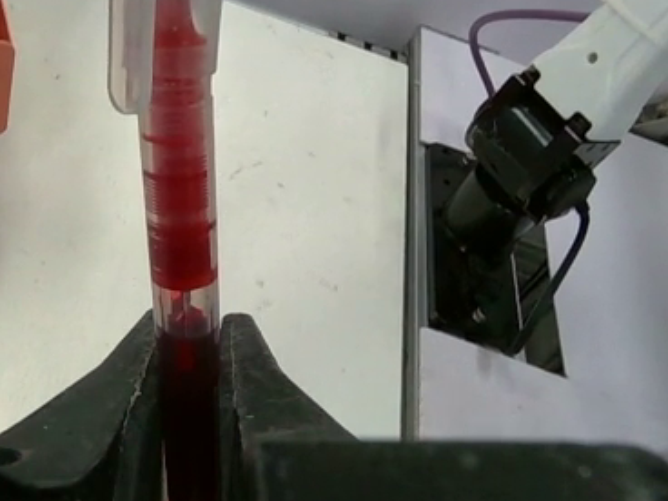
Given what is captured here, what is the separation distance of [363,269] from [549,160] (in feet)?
0.482

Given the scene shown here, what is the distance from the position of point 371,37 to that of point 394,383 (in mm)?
451

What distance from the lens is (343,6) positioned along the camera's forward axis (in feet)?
2.526

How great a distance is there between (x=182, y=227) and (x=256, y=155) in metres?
0.484

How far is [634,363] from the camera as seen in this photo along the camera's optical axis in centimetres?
59.2

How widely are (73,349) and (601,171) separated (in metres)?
0.554

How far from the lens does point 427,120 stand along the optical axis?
2.221 feet

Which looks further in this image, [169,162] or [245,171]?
[245,171]

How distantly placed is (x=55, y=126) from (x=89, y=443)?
47.8 centimetres

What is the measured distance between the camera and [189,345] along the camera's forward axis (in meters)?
0.104

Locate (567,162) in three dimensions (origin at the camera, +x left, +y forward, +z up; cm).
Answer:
(-14.8, 48.5, 5.7)

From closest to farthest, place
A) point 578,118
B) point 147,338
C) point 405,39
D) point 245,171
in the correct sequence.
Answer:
1. point 147,338
2. point 578,118
3. point 245,171
4. point 405,39

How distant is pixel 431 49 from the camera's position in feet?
2.491

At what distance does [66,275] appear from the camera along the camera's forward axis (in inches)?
17.03

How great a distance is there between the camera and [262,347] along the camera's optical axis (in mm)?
120

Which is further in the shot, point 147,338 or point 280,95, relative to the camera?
point 280,95

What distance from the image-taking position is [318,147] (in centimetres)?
60.4

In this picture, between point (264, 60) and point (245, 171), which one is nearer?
point (245, 171)

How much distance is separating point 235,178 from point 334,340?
0.491 ft

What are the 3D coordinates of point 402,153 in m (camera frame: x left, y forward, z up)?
(-0.058, 0.644, 0.086)

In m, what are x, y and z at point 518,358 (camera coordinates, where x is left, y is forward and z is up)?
(-0.131, 0.543, -0.078)

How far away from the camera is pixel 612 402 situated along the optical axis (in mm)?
556

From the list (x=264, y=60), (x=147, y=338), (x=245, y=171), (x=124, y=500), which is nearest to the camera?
(x=124, y=500)
